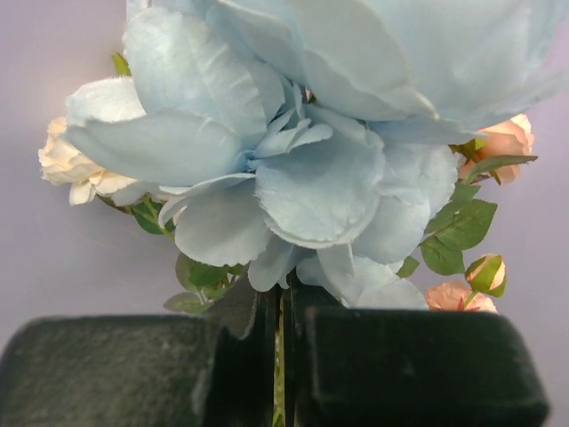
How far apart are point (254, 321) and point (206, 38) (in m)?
0.061

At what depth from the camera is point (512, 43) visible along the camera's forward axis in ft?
0.215

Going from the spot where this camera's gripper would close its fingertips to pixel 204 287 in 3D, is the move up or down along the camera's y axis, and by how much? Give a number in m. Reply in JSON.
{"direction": "down", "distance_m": 0.037}

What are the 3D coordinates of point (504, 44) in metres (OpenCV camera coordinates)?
(0.042, -0.033, 0.065)

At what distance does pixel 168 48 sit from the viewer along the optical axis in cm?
7.2

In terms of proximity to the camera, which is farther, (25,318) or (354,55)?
(25,318)

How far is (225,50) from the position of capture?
75 mm

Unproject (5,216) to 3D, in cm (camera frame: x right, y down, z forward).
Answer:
(-20.2, 0.1, 24.9)

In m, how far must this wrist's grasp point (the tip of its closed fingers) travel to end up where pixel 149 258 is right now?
0.248

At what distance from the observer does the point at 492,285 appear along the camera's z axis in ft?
0.809

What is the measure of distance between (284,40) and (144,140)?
0.119 ft

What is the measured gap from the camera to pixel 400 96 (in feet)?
0.230

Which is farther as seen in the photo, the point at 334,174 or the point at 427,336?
the point at 334,174

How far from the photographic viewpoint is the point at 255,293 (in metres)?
0.096

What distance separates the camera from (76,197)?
0.219 metres

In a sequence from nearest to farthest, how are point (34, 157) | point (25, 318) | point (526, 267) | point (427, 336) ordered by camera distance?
point (427, 336), point (34, 157), point (25, 318), point (526, 267)

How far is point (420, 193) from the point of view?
0.297 ft

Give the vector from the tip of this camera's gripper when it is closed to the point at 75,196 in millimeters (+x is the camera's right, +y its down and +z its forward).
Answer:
(-130, -30, 70)

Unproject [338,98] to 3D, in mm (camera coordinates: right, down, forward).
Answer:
(11, -25, 75)

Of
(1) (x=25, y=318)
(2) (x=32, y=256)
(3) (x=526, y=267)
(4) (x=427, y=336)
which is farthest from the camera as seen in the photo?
(3) (x=526, y=267)

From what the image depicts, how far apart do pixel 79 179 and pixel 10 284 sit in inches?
5.46

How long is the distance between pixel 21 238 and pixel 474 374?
1.049ft

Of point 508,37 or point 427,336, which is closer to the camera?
point 427,336

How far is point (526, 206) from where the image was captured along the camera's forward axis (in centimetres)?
48.2

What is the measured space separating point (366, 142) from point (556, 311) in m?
0.578

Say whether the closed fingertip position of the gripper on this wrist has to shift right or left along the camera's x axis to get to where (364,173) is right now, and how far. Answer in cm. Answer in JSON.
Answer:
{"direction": "right", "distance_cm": 2.1}

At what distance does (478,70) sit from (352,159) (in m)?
0.030
